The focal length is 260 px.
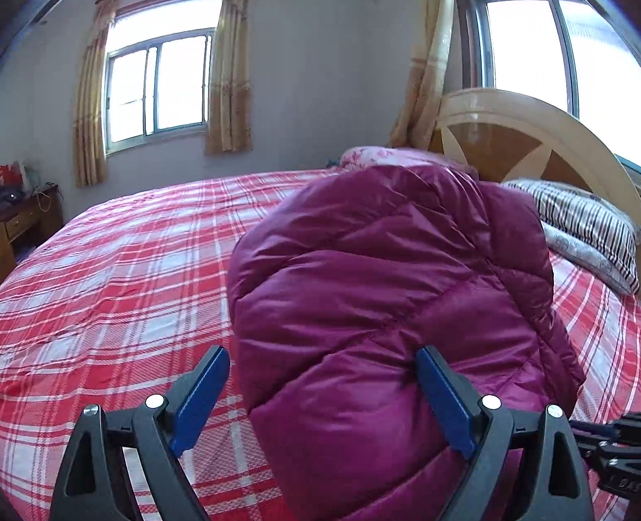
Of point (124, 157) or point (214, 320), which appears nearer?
point (214, 320)

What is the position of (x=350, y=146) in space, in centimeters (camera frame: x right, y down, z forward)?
(26.2, -100.7, 211.5)

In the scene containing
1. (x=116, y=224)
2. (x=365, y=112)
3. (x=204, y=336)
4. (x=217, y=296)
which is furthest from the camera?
(x=365, y=112)

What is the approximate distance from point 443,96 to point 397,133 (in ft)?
1.237

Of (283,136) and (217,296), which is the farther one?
(283,136)

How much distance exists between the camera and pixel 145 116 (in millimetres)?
1469

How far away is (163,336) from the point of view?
0.227 meters

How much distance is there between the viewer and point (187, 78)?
4.837 ft

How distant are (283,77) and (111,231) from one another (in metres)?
1.810

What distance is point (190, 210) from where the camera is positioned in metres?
0.655

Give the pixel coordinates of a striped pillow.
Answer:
(589, 224)

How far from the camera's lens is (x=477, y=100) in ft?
2.891

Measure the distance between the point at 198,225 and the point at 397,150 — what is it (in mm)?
935

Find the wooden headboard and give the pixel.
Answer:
(522, 129)

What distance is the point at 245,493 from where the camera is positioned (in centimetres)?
10.2

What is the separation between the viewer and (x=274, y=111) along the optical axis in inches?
70.42

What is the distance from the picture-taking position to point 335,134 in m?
2.026

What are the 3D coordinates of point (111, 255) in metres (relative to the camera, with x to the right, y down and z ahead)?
(-0.433, -0.019, 0.406)

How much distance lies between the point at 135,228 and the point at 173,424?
0.667 metres
